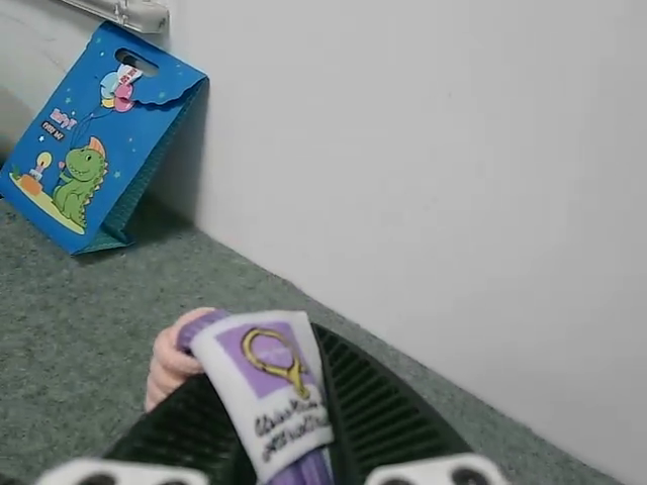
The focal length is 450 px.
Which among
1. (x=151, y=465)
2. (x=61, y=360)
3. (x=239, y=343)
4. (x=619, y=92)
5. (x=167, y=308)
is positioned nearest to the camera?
(x=151, y=465)

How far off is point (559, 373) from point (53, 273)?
0.557m

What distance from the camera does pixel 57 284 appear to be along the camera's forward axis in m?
0.512

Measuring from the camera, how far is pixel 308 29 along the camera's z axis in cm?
47.4

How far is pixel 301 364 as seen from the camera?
0.339 feet

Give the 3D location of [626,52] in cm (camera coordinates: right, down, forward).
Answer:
(21.7, -14.2, 33.7)

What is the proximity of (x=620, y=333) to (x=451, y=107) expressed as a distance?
253mm

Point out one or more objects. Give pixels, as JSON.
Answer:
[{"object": "pink coil", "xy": [173, 358]}]

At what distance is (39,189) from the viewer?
1.961 ft

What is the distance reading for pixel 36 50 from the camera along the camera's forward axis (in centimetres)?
74.2

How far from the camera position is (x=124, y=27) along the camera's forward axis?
0.614m

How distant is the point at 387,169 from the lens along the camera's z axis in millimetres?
474

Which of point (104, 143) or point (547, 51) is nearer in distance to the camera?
point (547, 51)

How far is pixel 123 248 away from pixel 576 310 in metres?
0.524

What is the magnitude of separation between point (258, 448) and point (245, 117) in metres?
0.512

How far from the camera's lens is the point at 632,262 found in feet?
1.254

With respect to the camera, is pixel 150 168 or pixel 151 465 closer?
pixel 151 465

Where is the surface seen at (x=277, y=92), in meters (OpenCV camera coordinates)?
(-0.062, -0.171, 0.518)
